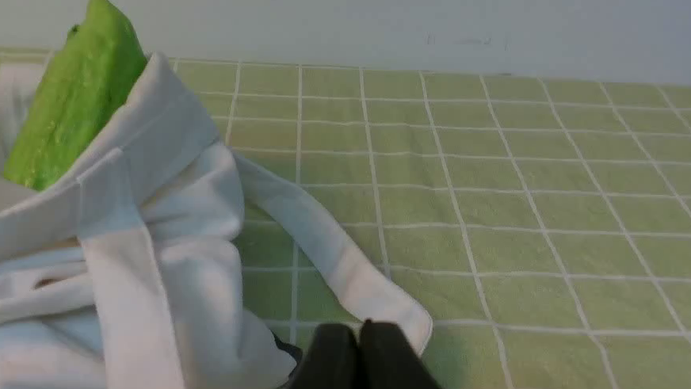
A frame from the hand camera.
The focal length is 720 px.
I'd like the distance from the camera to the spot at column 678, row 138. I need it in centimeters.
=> 53.2 centimetres
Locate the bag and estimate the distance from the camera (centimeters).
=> column 35, row 273, 25.9 centimetres
